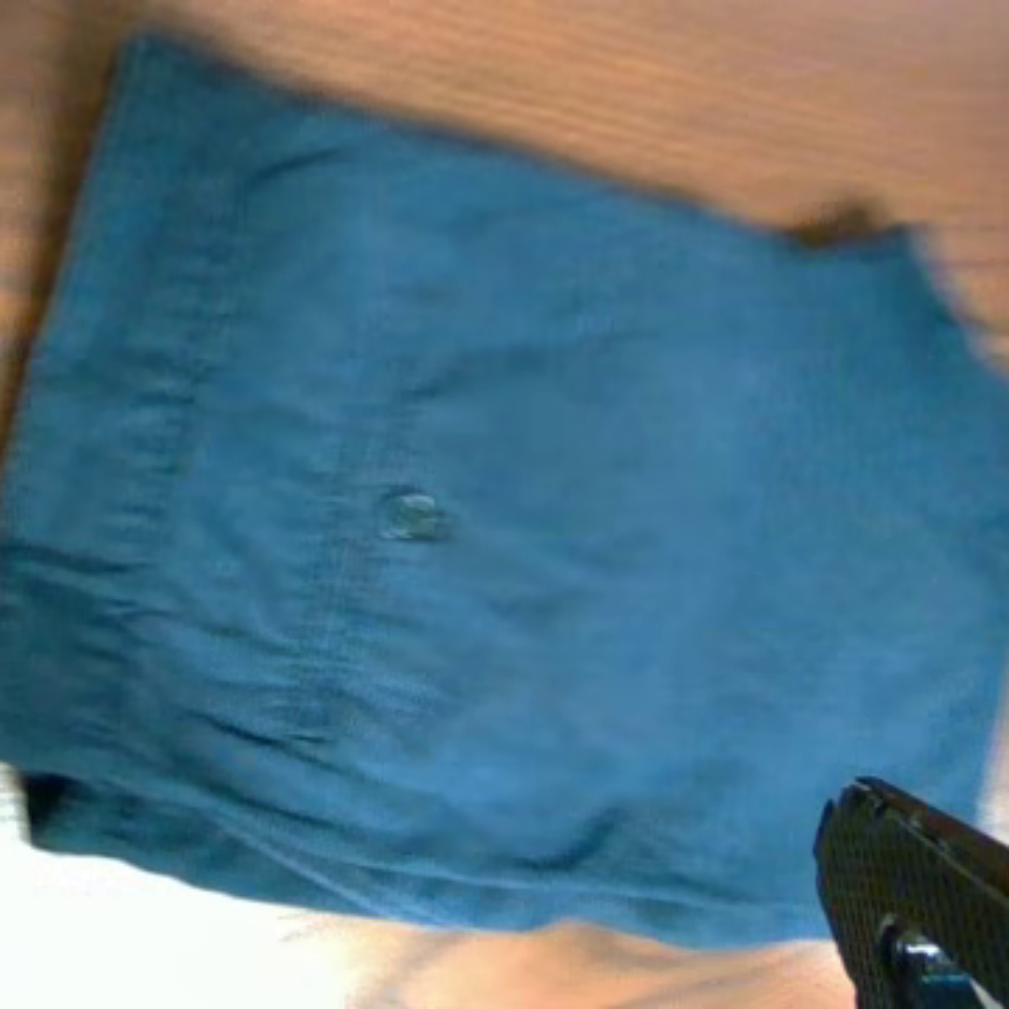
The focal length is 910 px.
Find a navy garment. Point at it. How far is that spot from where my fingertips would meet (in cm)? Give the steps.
Where the fingertips would meet: pixel (386, 829), depth ≈ 9.5 cm
Navy garment: pixel (531, 491), depth ≈ 31.0 cm
Forward = object depth - fingertip depth = 31.0 - 9.5 = 21.5 cm
Right of the fingertips ≈ 4.7 cm
Down from the fingertips ≈ -3.9 cm
Straight-line distance = sqrt(forward^2 + right^2 + down^2) = sqrt(21.5^2 + 4.7^2 + (-3.9)^2) = 22.4 cm
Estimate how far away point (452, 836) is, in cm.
29.8
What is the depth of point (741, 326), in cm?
35.4
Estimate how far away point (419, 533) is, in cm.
28.9
